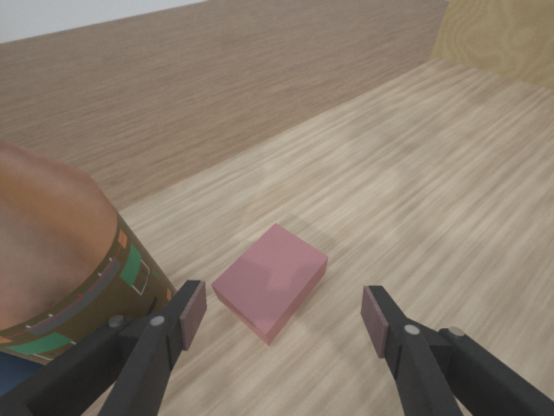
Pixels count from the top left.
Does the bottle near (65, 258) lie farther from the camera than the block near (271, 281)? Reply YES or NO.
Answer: NO
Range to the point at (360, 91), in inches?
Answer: 70.5 inches
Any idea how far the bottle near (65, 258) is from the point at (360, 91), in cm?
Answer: 199.3 centimetres
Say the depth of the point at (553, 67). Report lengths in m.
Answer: 0.304 metres
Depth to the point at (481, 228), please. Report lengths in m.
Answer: 0.187 metres
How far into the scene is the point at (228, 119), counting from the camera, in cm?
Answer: 161.6 centimetres
